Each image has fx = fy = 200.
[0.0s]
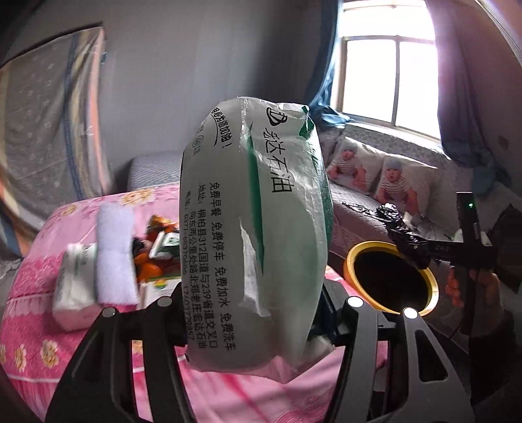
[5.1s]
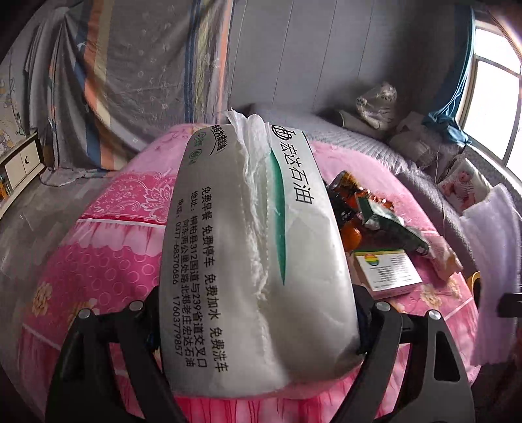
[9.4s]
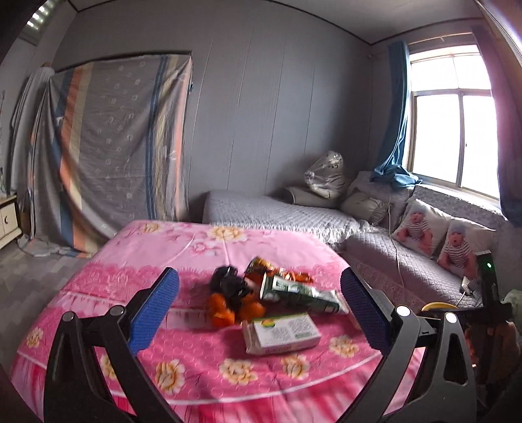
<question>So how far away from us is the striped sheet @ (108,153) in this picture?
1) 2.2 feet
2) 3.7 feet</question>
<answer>2)</answer>
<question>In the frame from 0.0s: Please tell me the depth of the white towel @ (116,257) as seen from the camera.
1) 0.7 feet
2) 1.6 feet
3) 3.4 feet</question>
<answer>1)</answer>
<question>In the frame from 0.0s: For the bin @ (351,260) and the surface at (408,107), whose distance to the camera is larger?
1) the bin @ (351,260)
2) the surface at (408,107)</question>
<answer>2)</answer>
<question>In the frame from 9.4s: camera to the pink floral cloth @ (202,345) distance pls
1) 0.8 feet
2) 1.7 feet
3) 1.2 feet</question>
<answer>1)</answer>
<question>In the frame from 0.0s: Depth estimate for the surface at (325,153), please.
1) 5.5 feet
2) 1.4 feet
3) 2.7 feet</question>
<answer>1)</answer>
